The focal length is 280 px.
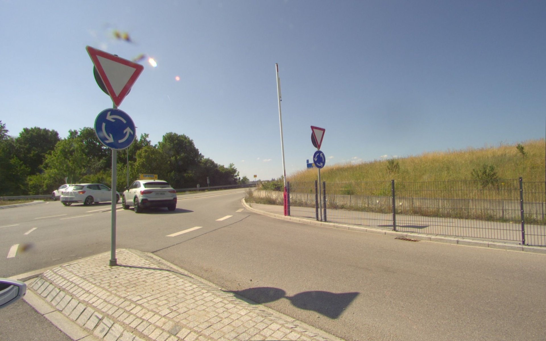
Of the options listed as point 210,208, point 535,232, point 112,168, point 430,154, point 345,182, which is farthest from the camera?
point 112,168

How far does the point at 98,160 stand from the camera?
50938 millimetres

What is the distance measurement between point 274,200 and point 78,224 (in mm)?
10741

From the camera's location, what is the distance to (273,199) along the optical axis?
17.7 m

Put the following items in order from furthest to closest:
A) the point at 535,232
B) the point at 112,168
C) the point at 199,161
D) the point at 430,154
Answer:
the point at 199,161
the point at 112,168
the point at 430,154
the point at 535,232

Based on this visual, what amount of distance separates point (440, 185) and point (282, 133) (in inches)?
388

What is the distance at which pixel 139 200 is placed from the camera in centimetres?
1311

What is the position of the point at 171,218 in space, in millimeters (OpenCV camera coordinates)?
(-3942, 1601, 10811)

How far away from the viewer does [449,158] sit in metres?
20.1

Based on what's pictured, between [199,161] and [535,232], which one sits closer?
[535,232]

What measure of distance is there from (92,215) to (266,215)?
7.52 meters

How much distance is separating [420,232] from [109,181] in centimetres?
4613

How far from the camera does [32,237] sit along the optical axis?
7280 millimetres

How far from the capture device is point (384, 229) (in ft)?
25.2

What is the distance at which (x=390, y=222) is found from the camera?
9.65 meters

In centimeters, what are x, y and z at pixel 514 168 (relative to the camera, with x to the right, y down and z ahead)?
(1159, -34, 1341)

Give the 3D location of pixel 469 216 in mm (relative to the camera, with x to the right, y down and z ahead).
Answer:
(7230, 1435, 10263)

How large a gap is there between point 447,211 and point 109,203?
2090 cm

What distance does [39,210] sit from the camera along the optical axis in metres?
14.4

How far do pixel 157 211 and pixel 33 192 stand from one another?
3836 cm

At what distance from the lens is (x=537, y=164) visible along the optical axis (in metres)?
13.9

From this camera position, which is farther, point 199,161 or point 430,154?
point 199,161

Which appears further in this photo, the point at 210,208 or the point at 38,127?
the point at 38,127
